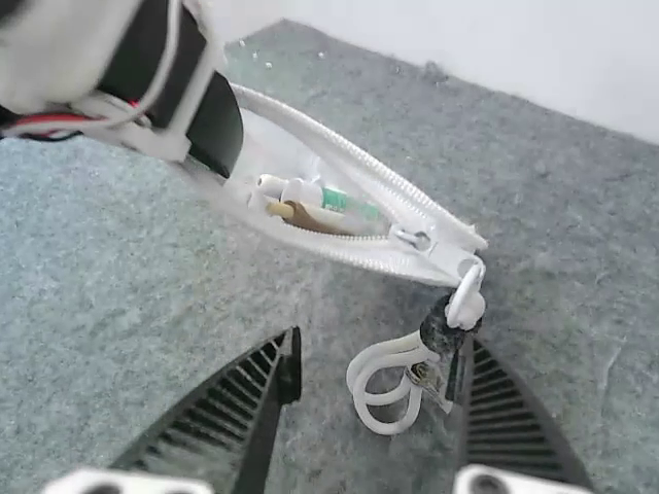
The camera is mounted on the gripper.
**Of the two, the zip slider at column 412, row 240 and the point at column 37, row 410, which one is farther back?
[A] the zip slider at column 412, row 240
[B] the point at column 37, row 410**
[B] the point at column 37, row 410

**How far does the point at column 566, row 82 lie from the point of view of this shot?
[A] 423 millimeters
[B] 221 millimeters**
[A] 423 millimeters

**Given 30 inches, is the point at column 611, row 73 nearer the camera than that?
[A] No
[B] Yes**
[B] Yes

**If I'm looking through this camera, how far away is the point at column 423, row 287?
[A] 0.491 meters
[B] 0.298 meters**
[B] 0.298 meters

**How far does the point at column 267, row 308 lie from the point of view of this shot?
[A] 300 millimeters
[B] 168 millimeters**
[A] 300 millimeters

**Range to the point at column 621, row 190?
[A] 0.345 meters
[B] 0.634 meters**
[A] 0.345 meters

